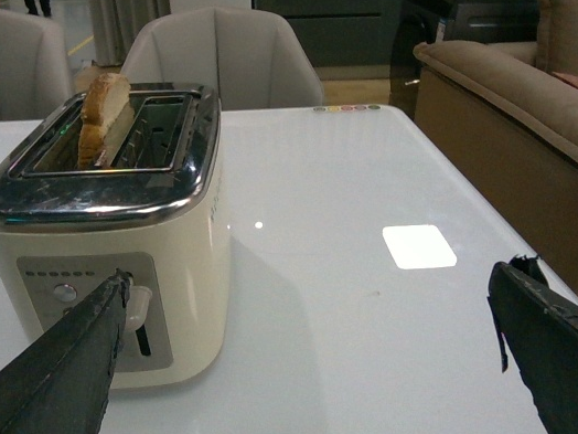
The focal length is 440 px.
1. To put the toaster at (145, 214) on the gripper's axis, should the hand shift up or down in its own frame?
Down.
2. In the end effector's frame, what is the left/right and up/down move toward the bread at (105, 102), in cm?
Left: 12.5 centimetres and down: 4.9 centimetres.
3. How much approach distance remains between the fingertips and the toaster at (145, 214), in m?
0.136 metres.
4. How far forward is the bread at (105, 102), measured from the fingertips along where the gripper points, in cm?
24.6 centimetres.
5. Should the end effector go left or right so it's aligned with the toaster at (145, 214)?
Left.
